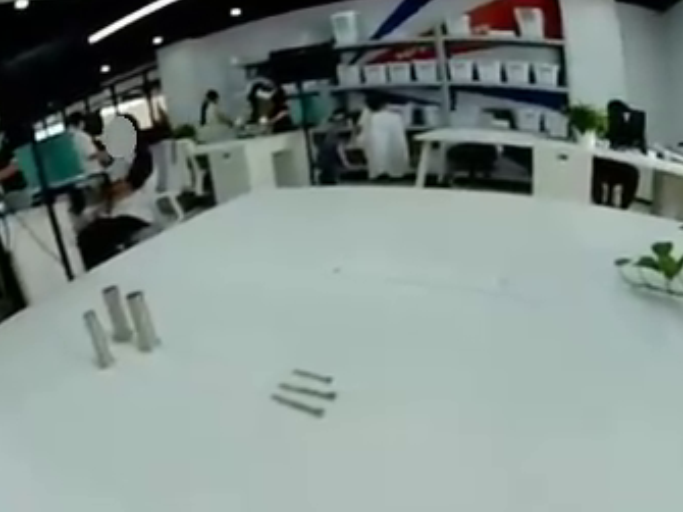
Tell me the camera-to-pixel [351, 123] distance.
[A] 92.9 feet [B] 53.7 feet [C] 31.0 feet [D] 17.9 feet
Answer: [D]
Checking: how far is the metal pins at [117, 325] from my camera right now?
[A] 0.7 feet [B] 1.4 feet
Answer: [B]
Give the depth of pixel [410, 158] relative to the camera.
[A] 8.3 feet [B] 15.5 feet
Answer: [B]
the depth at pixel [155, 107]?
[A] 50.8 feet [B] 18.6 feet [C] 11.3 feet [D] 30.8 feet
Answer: [B]
